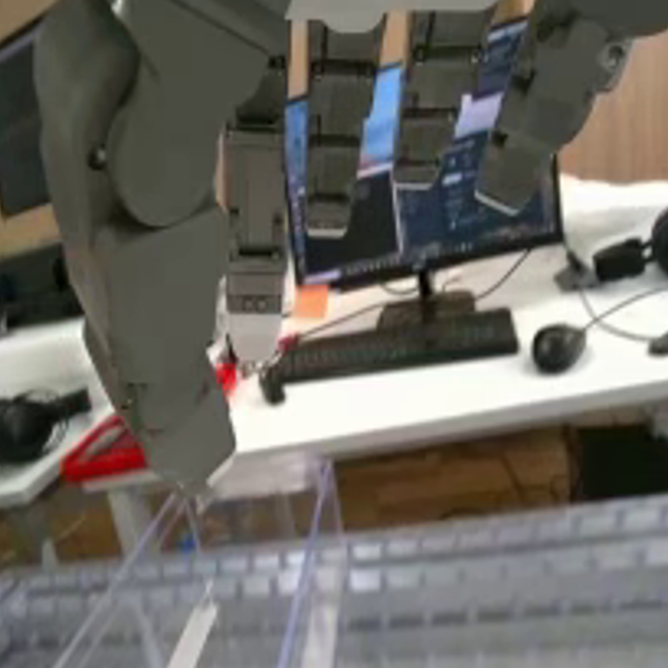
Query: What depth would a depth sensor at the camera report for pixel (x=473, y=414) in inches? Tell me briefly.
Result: Approximately 22.8 inches.
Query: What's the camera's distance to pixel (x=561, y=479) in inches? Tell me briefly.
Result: 63.9 inches or so.
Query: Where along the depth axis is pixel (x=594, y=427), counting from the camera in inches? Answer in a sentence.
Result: I'd estimate 37.1 inches.
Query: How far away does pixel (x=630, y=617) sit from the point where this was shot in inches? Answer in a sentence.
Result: Pixel (x=630, y=617) sits about 8.8 inches away.
